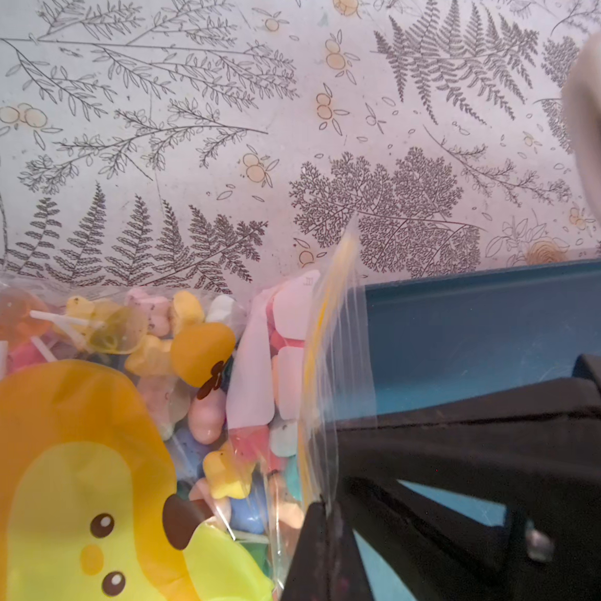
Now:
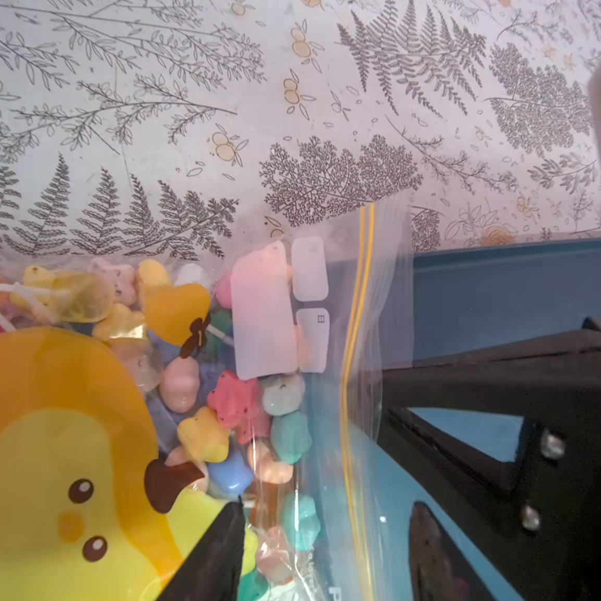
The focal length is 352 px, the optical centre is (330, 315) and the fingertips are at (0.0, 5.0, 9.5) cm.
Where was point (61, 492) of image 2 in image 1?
[84, 525]
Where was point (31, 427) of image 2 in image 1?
[60, 458]
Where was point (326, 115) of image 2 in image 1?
[359, 129]
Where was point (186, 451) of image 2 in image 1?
[209, 484]
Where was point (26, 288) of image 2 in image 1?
[67, 318]
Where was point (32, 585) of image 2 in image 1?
out of view
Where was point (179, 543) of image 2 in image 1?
[195, 581]
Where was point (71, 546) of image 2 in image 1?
[92, 579]
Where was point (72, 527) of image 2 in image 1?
[93, 560]
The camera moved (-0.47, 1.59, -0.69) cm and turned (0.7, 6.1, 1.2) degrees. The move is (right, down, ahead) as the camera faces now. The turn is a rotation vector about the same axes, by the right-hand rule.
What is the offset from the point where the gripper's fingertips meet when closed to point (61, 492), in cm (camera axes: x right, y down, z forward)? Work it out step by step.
In image 1: (84, 525)
Lens distortion: small
Corrected for the turn = (84, 525) rotated by (-0.7, -6.1, -1.2) degrees = (26, 555)
Parallax in y = 555 - 492 = 63 px
Pixels from centre = 555 - 315 = 240 px
Depth = (focal length * move down - pixels from centre * move ahead) / parallax = (352 * 1.59 - 240 * (-0.69)) / 63 = (559.68 - (-165.6)) / 63 = 725.28 / 63 = 11.5 cm
Right of the camera ~ -8.8 cm
Down from the camera ~ 5.4 cm
From the fingertips = (right, down, depth) - fingertips = (-8.8, 5.4, 11.5) - (0.0, 5.0, 9.5) = (-8.8, 0.4, 2.0) cm
Between the fingers? no
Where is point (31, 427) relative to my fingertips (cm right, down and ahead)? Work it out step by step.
In image 1: (60, 458)
Lens distortion: small
Corrected for the turn = (60, 458) rotated by (-0.7, -6.1, -1.2) degrees = (-3, 484)
Parallax in y = 484 - 427 = 57 px
Pixels from centre = 484 - 315 = 169 px
Depth = (focal length * move down - pixels from centre * move ahead) / parallax = (352 * 1.59 - 169 * (-0.69)) / 57 = (559.68 - (-116.61)) / 57 = 676.29 / 57 = 11.9 cm
Right of the camera ~ -10.1 cm
Down from the camera ~ 3.5 cm
From the fingertips = (right, down, depth) - fingertips = (-10.1, 3.5, 11.9) - (0.0, 5.0, 9.5) = (-10.1, -1.5, 2.4) cm
Between the fingers? no
